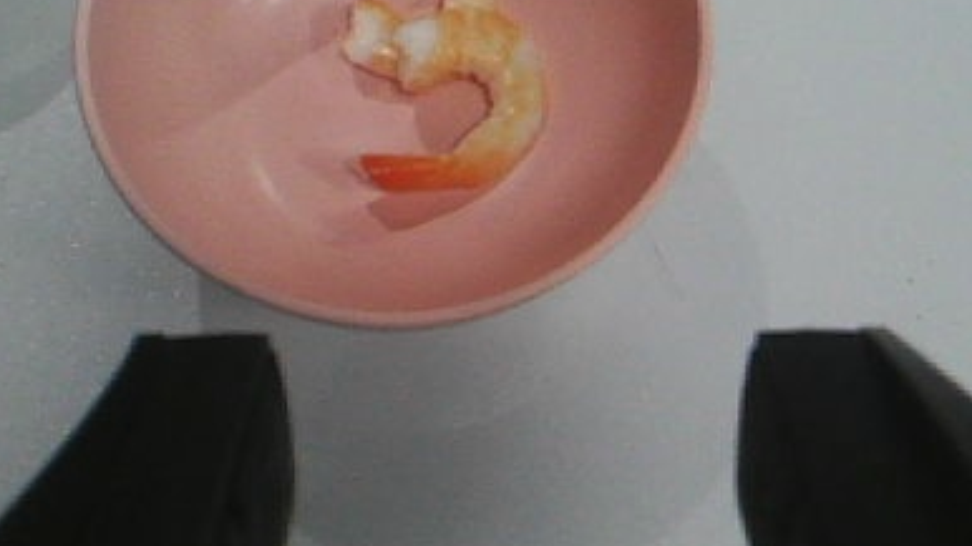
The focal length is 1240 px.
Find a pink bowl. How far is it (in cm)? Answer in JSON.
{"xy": [227, 109], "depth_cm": 30.7}
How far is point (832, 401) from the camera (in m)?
0.097
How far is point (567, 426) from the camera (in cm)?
29.0
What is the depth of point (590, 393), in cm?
29.4
